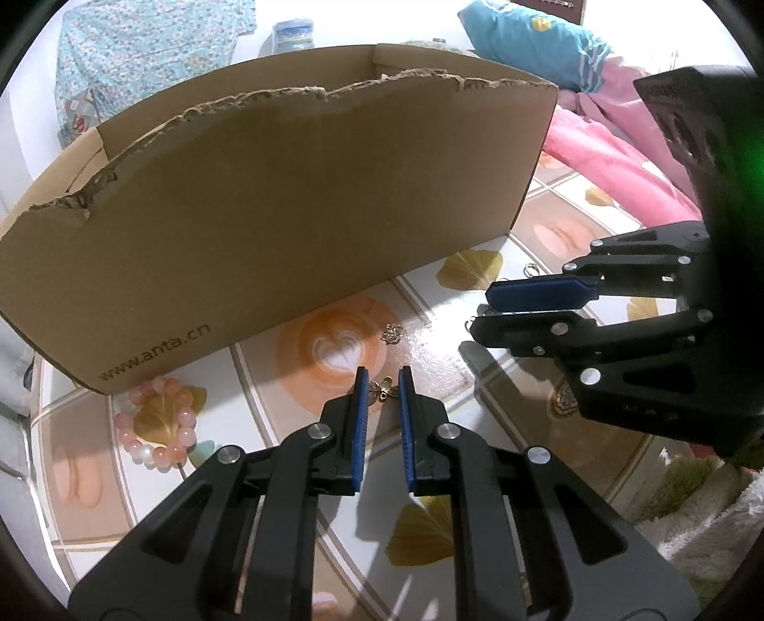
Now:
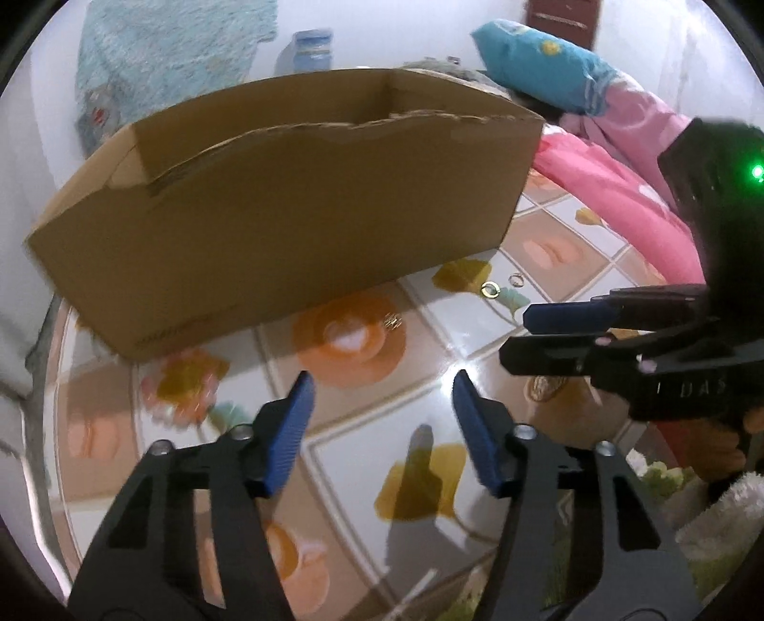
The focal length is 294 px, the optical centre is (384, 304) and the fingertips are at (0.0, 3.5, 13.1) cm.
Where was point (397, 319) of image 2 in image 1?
[399, 330]
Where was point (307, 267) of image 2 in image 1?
[283, 274]
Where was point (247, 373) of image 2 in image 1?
[228, 405]
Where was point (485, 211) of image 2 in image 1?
[494, 192]
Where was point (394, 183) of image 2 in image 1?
[385, 161]
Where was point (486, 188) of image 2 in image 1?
[496, 165]
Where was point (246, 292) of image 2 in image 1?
[214, 310]
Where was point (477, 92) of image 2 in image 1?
[476, 60]
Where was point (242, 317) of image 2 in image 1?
[217, 337]
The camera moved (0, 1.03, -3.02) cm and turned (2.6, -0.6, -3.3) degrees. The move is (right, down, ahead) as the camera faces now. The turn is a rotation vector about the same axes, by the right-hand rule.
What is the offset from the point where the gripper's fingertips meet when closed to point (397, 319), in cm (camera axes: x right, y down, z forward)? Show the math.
In image 1: (399, 330)
Lens distortion: small
Corrected for the turn = (399, 330) rotated by (-2.6, 0.6, 3.3) degrees = (400, 344)
Disparity in y = 344 − 319 = 25 px
Pixels from centre = 344 − 304 = 40 px
Depth = (focal length × move down − pixels from centre × move ahead) ÷ disparity = (294 × 1.03 − 40 × (-3.02)) ÷ 25 = (302.82 − (-120.8)) ÷ 25 = 423.62 ÷ 25 = 16.9 cm
Right of the camera = (x − centre x) × depth ÷ focal length = (397 − 384) × 16.9 ÷ 294 = 0.7 cm
Down from the camera = (y − centre y) × depth ÷ focal length = (319 − 304) × 16.9 ÷ 294 = 0.9 cm
Offset = (right, down, depth) − fingertips = (0.7, 0.9, 16.9) − (0.0, 3.5, 13.1) = (0.7, -2.6, 3.8) cm
Would closing now pinch that exact spot? no
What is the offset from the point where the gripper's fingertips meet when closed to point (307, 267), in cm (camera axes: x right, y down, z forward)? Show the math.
In image 1: (283, 274)
Lens distortion: small
Corrected for the turn = (283, 274) rotated by (-2.6, 0.6, 3.3) degrees = (288, 282)
Disparity in x = 288 − 307 = -19 px
Pixels from centre = 288 − 384 = -96 px
Depth = (focal length × move right − pixels from centre × move ahead) ÷ disparity = (294 × 0 − (-96) × (-3.02)) ÷ (-19) = (0 − 289.92) ÷ (-19) = -289.92 ÷ (-19) = 15.3 cm
Right of the camera = (x − centre x) × depth ÷ focal length = (307 − 384) × 15.3 ÷ 294 = -4.0 cm
Down from the camera = (y − centre y) × depth ÷ focal length = (267 − 304) × 15.3 ÷ 294 = -1.9 cm
Offset = (right, down, depth) − fingertips = (-4.0, -1.9, 15.3) − (0.0, 3.5, 13.1) = (-4.0, -5.4, 2.2) cm
Would closing now pinch that exact spot? no
